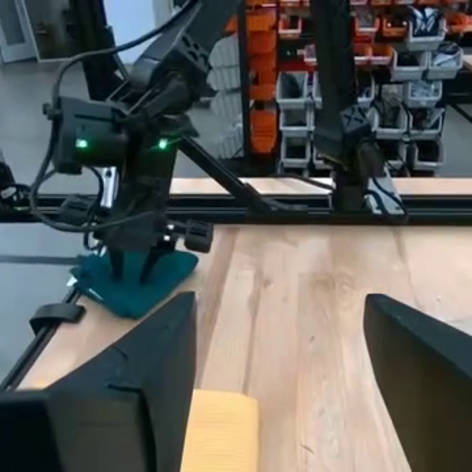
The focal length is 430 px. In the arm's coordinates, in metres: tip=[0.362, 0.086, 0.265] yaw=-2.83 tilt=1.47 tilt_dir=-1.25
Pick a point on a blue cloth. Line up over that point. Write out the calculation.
Blue cloth: at (130, 296)
Going straight down, the gripper lands: below the picture
Error right in the picture ≈ -0.172 m
Error up in the picture ≈ 0.343 m
Picture right, in the arm's axes = (cos(yaw), sin(yaw)) = (cos(-2.83), sin(-2.83)) = (-0.952, -0.307)
Picture up, in the arm's axes = (-sin(yaw), cos(yaw)) = (0.307, -0.952)
Move = error right × picture right + error up × picture up = -0.172 × (-0.952, -0.307) + 0.343 × (0.307, -0.952) = (0.269, -0.274) m
New position = tip + move = (0.362, 0.086) + (0.269, -0.274) = (0.631, -0.188) m
Distance to move = √(0.269² + (-0.274)²) = 0.384 m
Lined up before the move (within 0.02 m)? 0.384 ≥ 0.02, so no
